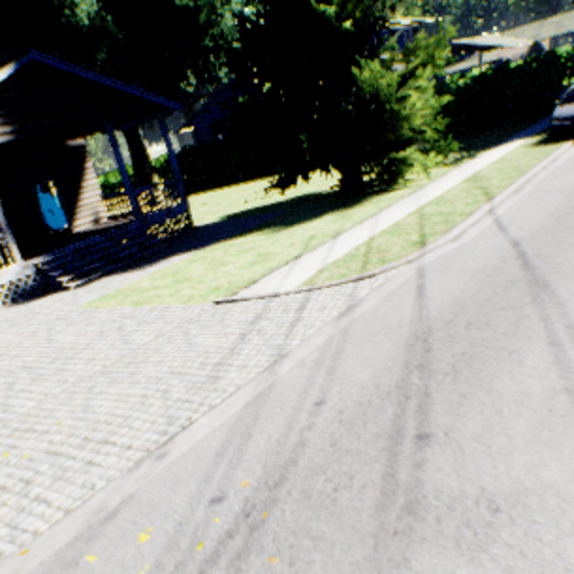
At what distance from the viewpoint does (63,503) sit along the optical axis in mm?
5623

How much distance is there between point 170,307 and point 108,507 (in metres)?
7.38

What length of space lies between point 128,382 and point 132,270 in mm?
10437

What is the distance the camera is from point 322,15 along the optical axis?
19044 millimetres

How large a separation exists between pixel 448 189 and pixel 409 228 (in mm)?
4422

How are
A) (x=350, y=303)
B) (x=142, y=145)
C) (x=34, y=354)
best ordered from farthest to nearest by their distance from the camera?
1. (x=142, y=145)
2. (x=34, y=354)
3. (x=350, y=303)

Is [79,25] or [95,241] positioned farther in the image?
[79,25]

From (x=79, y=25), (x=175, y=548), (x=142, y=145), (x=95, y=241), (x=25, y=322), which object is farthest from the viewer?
(x=142, y=145)

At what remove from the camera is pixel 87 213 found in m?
25.8

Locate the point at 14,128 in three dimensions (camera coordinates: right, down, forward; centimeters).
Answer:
(-810, -457, 1807)

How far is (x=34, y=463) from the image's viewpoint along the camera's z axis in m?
6.57

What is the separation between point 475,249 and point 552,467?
6.93 metres

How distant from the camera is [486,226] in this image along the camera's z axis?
1263 centimetres

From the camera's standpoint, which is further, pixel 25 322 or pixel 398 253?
pixel 25 322

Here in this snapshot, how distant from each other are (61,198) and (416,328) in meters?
20.5

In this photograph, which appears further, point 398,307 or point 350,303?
point 350,303

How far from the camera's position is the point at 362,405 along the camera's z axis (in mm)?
6221

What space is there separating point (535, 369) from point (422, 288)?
3.55m

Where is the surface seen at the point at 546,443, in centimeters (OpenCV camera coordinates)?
(209, 129, 486)

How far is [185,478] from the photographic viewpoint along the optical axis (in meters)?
5.60

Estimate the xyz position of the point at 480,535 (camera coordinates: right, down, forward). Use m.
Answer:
(1.32, 1.71, 4.00)

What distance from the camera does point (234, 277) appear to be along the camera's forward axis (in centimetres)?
1385

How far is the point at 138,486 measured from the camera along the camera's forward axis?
5.64 metres
